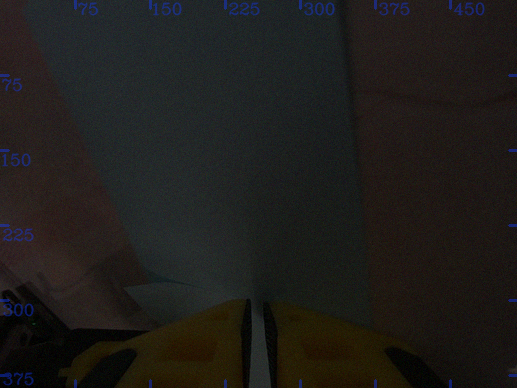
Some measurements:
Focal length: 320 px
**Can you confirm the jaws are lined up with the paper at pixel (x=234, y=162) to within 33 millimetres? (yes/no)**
no

